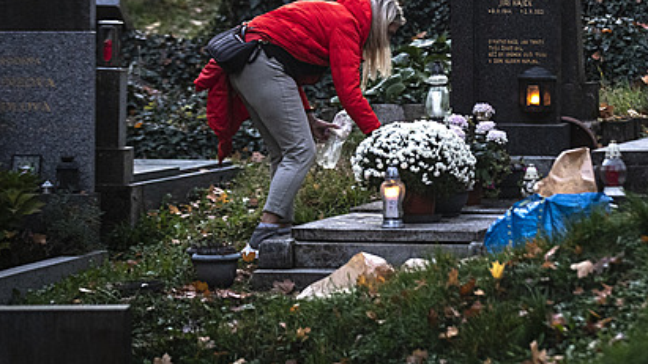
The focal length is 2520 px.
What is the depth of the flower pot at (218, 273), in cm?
1541.4
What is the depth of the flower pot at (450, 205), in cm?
1687.5
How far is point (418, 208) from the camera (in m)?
16.33
